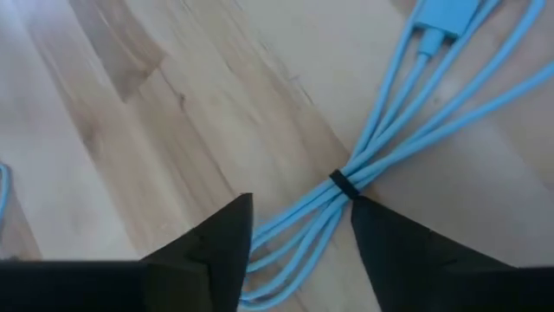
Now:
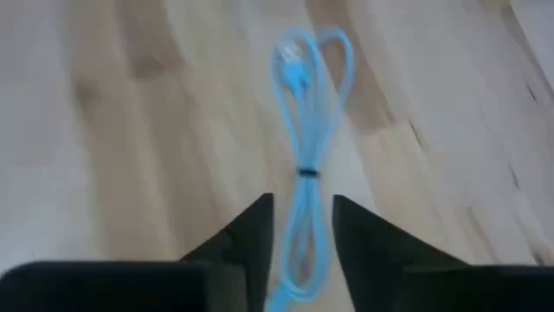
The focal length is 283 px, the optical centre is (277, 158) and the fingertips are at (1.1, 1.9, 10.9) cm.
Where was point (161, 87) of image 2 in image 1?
[150, 96]
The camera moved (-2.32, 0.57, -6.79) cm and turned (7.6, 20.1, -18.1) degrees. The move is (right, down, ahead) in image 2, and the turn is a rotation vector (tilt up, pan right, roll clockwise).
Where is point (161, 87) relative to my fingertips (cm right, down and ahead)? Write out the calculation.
In image 1: (150, 96)
Lens distortion: small
With the camera's turn undone = (150, 96) rotated by (-7.6, -20.1, 18.1) degrees = (39, 62)
Disparity in x = 39 - 161 = -122 px
Pixels from centre = 39 - 277 = -238 px
Depth = (focal length × move right - pixels from centre × move ahead) / disparity = (283 × (-2.32) - (-238) × (-6.79)) / (-122) = (-656.56 - 1616.02) / (-122) = -2272.58 / (-122) = 18.6 cm
Right of the camera = (x - centre x) × depth / focal length = (161 - 277) × 18.6 / 283 = -7.6 cm
Down from the camera = (y - centre y) × depth / focal length = (87 - 158) × 18.6 / 283 = -4.7 cm
Offset = (right, down, depth) - fingertips = (-7.6, -4.7, 18.6) - (1.1, 1.9, 10.9) = (-8.7, -6.6, 7.7) cm
Would the fingertips close on that exact spot? no
